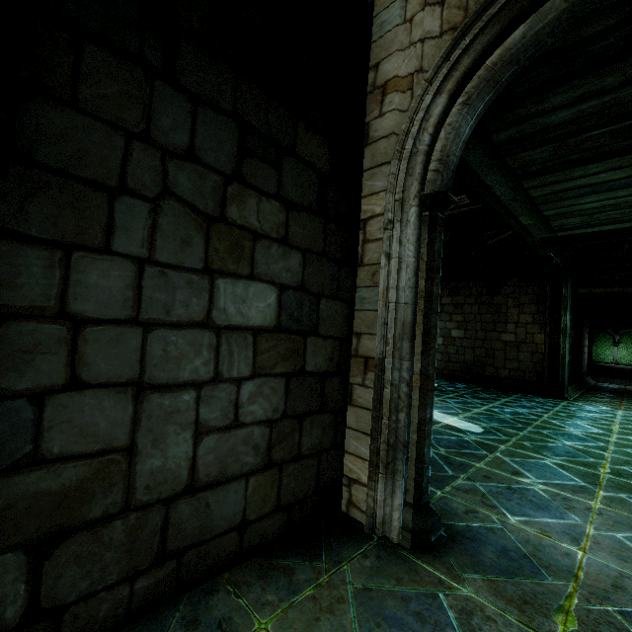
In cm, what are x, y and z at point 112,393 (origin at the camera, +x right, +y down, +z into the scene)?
(-113, 43, 175)

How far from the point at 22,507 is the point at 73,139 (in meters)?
1.82

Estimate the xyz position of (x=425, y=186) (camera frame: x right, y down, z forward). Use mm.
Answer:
(1016, -1210, 2943)

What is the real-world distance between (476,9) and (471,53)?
293mm

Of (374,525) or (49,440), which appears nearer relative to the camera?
(49,440)

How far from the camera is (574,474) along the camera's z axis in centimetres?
441

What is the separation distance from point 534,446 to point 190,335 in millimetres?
6131

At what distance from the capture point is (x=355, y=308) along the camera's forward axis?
321 cm

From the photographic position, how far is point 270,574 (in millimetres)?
2270

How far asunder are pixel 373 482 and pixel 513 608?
1.17 m

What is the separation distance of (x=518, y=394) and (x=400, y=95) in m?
11.1

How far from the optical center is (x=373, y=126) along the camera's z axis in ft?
10.6

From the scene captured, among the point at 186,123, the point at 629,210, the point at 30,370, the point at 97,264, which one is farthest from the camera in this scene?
the point at 629,210

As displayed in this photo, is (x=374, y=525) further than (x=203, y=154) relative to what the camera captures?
Yes

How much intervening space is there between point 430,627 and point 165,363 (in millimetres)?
2293

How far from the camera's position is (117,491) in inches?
70.0

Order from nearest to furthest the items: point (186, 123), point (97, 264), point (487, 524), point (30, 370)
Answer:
point (30, 370) → point (97, 264) → point (186, 123) → point (487, 524)

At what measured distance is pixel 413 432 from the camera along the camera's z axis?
112 inches

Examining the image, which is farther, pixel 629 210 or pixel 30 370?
pixel 629 210

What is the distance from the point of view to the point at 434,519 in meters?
2.77

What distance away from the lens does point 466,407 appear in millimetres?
8273

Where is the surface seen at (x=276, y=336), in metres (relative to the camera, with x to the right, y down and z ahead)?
(-0.32, 0.16, 2.53)

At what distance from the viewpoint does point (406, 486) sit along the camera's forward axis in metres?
2.83
